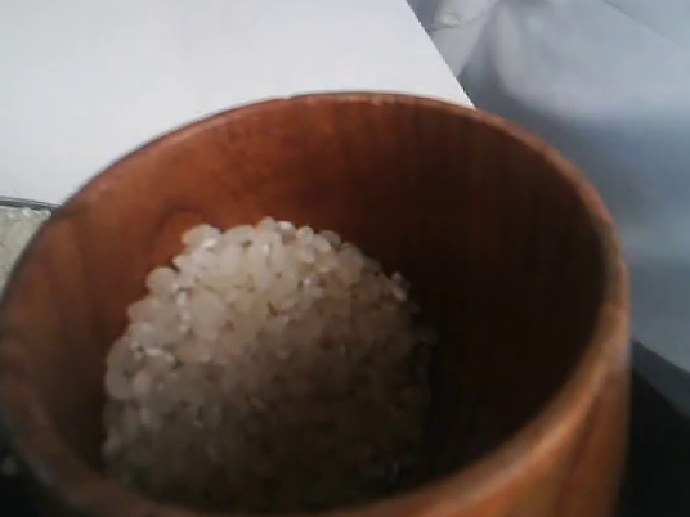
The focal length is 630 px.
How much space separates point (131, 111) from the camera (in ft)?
1.569

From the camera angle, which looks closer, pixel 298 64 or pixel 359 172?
pixel 359 172

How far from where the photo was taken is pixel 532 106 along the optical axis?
32.17 inches

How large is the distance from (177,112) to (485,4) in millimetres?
555

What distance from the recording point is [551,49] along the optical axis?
2.663 ft

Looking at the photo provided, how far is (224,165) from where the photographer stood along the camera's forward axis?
0.373ft

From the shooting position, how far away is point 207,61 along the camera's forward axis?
544 millimetres

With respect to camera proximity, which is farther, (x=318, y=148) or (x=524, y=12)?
(x=524, y=12)

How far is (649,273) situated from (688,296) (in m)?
0.047

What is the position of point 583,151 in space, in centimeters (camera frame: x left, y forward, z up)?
(-28.5, 75.9, 12.9)

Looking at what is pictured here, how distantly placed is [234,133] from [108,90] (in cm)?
42.1

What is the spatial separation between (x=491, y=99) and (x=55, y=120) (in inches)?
24.43

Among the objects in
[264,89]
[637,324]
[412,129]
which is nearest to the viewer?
[412,129]

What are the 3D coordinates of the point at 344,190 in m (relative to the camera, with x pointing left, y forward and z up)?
(0.000, 0.123, 0.013)

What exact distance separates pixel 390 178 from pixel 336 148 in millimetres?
12

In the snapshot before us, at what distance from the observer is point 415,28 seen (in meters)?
0.694

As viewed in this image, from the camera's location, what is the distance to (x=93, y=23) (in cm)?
52.2

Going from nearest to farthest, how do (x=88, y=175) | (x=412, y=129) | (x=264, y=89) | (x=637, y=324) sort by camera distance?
(x=412, y=129)
(x=88, y=175)
(x=264, y=89)
(x=637, y=324)

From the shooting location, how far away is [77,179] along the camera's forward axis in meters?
0.424

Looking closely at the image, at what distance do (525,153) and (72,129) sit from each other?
0.422 metres

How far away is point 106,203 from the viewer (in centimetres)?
9.9

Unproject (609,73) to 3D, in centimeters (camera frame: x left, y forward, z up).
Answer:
(-30.8, 73.7, 21.5)

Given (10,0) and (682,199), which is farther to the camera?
(682,199)
